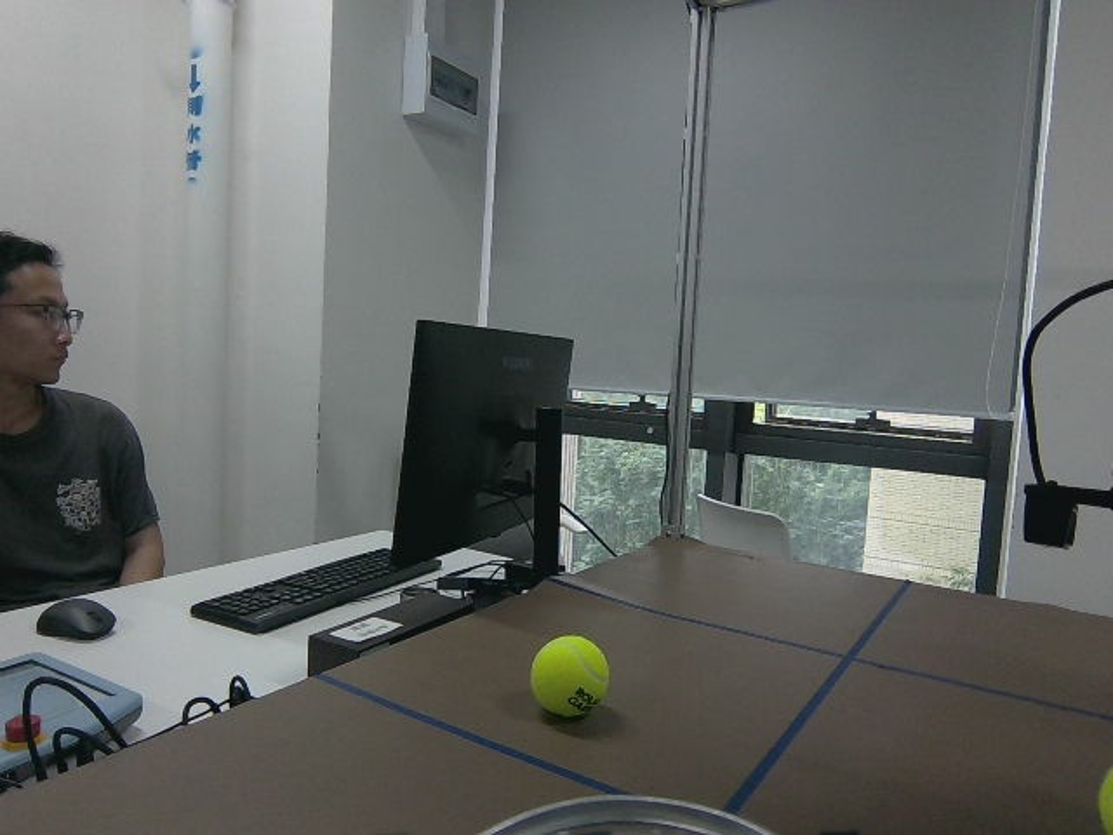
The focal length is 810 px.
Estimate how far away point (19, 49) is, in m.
2.229
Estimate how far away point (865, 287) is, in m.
2.384
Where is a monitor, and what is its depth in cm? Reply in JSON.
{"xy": [489, 390], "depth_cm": 118.8}
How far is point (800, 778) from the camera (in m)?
0.625
